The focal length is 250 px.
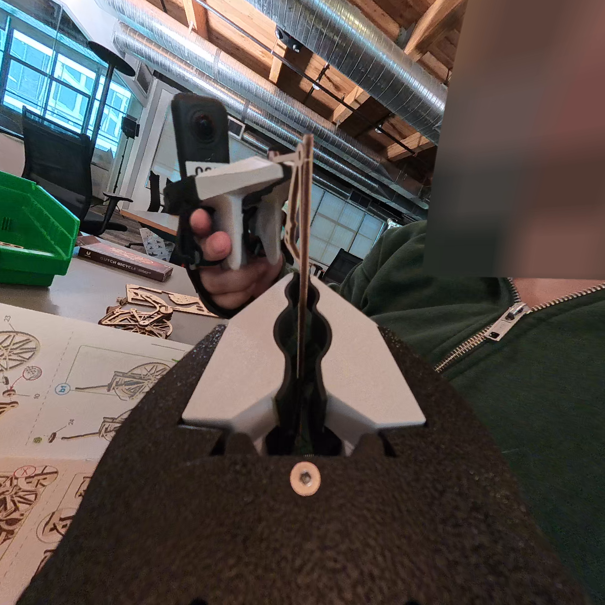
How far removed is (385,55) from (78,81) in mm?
5106

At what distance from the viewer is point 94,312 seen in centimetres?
34.0

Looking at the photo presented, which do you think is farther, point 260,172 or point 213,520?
point 260,172

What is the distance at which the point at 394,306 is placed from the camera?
0.27 meters

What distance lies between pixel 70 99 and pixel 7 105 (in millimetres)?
827

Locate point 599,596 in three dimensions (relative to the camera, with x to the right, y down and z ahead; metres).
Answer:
(0.118, 0.117, 0.101)

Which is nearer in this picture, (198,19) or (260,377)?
(260,377)

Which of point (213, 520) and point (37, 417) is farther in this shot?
point (37, 417)

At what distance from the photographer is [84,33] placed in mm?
3523

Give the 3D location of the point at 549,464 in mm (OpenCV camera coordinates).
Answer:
(126, 83, 129)

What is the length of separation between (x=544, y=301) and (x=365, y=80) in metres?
3.13

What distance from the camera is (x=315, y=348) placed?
0.29m

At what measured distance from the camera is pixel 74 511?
0.14m

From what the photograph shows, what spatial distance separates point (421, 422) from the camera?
64mm

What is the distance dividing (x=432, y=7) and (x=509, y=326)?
3.69m

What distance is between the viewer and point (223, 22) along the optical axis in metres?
3.77

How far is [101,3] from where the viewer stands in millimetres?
3406

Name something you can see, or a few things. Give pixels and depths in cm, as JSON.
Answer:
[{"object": "wooden sheet", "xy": [302, 229], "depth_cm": 10.4}, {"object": "instruction sheet", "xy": [82, 376], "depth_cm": 17.2}, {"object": "table", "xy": [82, 291], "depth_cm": 38.0}, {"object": "green bin", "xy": [36, 229], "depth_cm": 42.1}]
